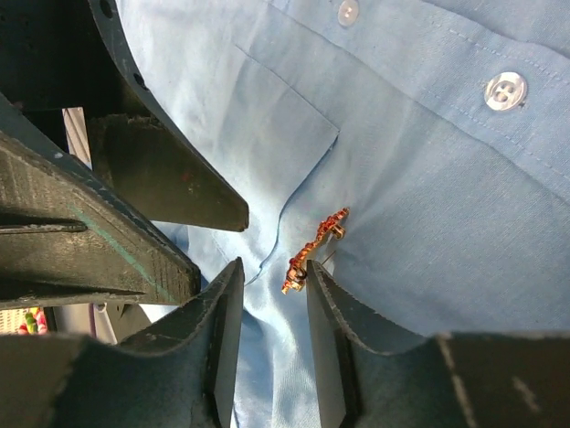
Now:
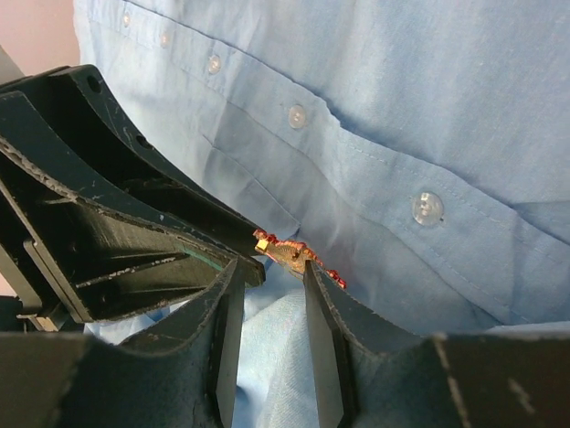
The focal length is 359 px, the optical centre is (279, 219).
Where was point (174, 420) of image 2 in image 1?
on the gripper
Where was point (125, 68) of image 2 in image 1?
out of view
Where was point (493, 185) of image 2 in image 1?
out of view
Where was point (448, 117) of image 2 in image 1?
out of view
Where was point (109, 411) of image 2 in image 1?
on the gripper
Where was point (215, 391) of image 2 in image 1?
on the gripper
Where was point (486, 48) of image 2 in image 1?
out of view
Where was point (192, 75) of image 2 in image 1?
out of view
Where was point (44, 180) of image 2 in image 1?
out of view
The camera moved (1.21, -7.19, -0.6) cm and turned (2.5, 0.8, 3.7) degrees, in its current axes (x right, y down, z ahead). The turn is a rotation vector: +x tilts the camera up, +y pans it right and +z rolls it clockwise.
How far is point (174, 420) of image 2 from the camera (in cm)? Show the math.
In image 1: it moves with the camera, so can't triangulate
Depth by eye ≈ 6.0 cm
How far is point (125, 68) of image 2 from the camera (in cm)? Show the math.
In image 1: out of view, so can't triangulate
Depth by eye ≈ 33.8 cm
